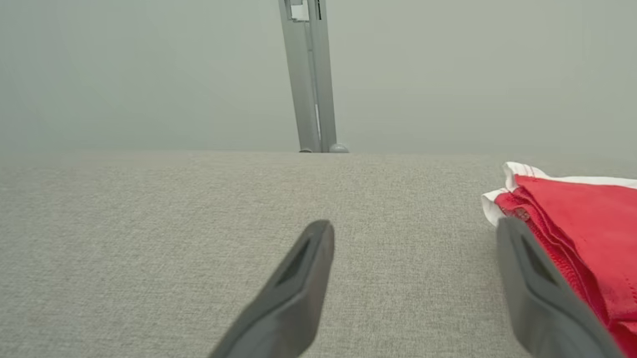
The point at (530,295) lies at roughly 8 cm from the camera.
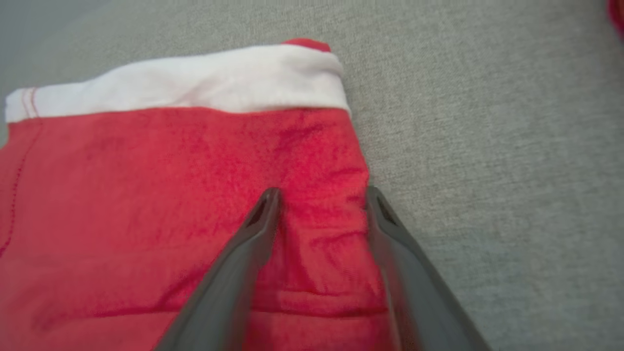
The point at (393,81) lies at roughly 11 cm from the camera.
